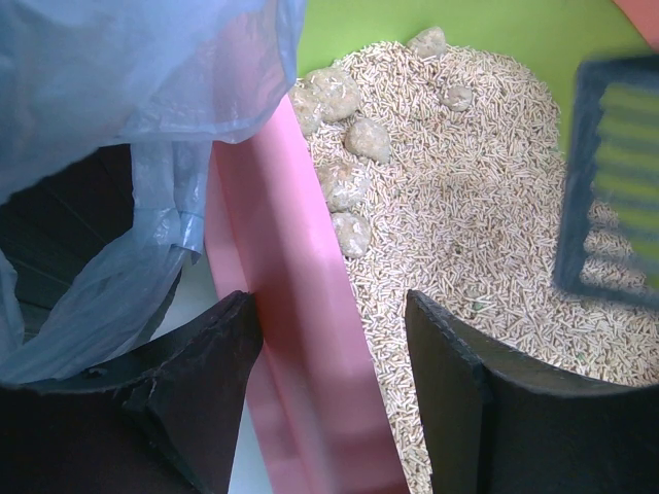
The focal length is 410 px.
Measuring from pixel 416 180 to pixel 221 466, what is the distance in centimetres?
19.8

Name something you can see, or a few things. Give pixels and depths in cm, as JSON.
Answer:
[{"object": "clumps", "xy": [354, 143], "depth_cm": 24.6}]

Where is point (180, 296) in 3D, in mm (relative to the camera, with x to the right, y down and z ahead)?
(-86, 26, 231)

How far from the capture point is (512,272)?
245 millimetres

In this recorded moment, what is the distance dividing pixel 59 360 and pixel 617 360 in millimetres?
279

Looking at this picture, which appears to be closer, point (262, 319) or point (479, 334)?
point (479, 334)

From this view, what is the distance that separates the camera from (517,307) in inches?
9.35

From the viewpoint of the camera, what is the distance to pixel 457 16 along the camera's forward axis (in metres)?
0.258

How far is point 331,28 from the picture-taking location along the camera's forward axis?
232mm

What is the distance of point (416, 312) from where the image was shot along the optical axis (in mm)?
128

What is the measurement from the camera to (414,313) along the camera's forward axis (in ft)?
0.426

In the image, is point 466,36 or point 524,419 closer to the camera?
point 524,419

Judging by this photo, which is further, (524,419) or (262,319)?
(262,319)

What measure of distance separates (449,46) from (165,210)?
26.3 centimetres

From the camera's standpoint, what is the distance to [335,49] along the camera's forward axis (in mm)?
248

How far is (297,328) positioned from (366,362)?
21 mm

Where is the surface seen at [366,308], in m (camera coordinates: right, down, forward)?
(0.019, 0.029, 0.208)

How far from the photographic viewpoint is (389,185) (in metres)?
0.248
